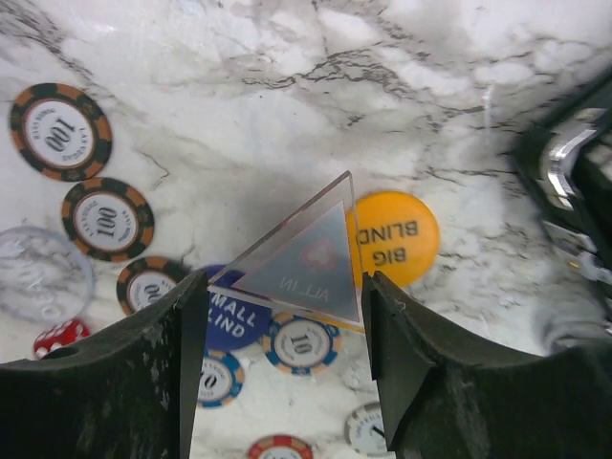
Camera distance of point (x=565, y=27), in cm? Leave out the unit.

14.8

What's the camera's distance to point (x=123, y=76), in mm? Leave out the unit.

148

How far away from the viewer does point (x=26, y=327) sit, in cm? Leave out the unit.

18.7

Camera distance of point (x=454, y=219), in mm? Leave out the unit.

174

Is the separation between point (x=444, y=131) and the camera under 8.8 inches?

yep

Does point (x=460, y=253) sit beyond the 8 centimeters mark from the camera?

yep

